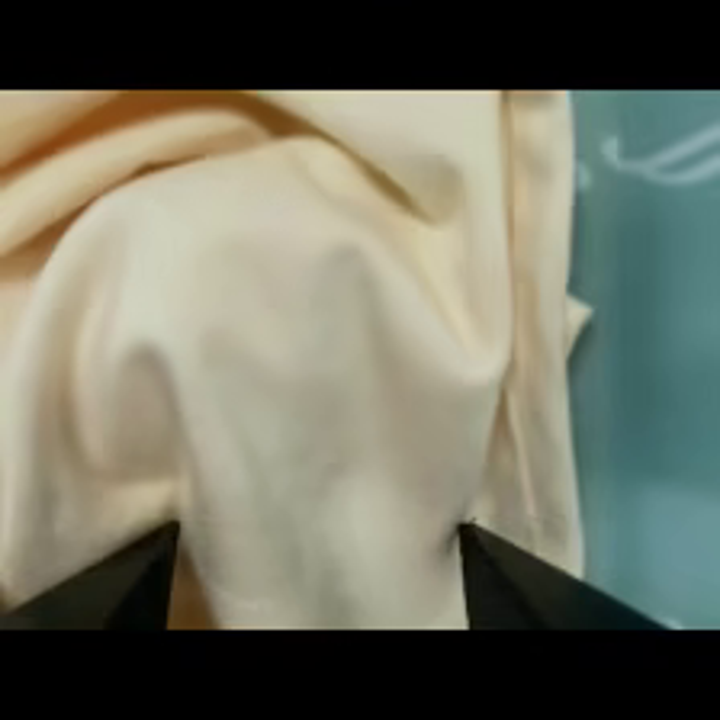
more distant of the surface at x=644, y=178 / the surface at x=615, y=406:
surface at x=615, y=406
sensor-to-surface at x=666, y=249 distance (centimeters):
13.6
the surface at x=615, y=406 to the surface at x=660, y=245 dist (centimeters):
3.5
